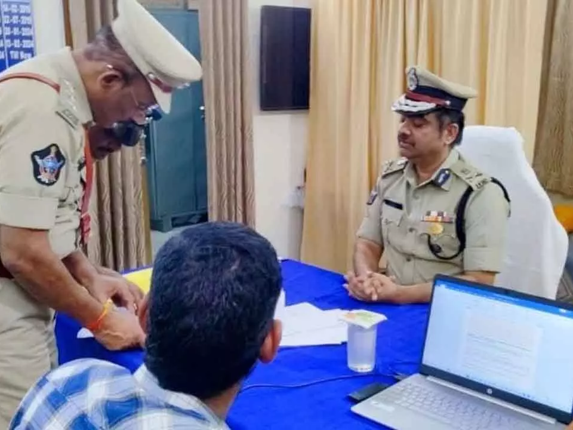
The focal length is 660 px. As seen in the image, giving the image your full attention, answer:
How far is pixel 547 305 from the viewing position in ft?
4.24

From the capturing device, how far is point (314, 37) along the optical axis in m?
4.01

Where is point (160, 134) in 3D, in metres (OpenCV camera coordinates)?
(-0.73, -0.47, 3.86)

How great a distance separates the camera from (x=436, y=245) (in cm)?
218

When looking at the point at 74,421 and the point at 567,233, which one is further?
the point at 567,233

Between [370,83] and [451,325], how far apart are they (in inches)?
102

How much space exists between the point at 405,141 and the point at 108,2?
167 cm

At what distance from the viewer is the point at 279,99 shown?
393 cm

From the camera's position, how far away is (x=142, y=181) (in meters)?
3.45

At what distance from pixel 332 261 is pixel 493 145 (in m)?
1.83

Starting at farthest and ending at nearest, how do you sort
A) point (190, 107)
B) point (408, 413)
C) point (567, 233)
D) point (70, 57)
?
point (190, 107)
point (567, 233)
point (70, 57)
point (408, 413)

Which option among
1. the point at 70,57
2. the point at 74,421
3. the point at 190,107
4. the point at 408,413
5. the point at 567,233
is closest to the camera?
the point at 74,421

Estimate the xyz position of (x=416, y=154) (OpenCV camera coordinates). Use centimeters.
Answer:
(44, -20, 222)

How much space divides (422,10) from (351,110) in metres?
0.70

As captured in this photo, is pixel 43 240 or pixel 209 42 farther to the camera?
pixel 209 42

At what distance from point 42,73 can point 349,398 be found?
0.98 metres

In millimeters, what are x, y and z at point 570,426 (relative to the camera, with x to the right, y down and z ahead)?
(531, 394, 1222)

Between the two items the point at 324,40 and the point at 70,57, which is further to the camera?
the point at 324,40

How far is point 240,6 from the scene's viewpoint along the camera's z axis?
356 cm

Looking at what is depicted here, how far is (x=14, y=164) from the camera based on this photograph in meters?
1.41

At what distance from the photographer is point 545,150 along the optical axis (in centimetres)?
341

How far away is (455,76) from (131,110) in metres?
2.19

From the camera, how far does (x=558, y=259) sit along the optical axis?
7.83 feet
